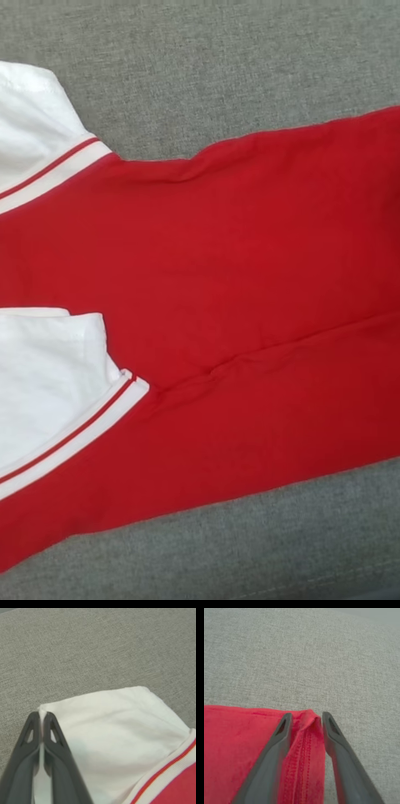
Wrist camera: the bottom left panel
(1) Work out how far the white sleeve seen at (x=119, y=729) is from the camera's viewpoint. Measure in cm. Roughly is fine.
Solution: 16 cm, roughly.
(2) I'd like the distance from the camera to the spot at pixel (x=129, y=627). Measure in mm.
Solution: That's 237 mm.
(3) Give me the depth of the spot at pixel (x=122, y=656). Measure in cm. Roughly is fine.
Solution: Somewhere near 22 cm.
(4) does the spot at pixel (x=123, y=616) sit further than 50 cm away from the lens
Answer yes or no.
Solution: No.
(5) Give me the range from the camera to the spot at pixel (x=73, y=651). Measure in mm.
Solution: Estimated at 204 mm.
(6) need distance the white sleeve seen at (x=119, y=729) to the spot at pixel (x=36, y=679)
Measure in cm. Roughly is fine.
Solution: Looks like 9 cm.
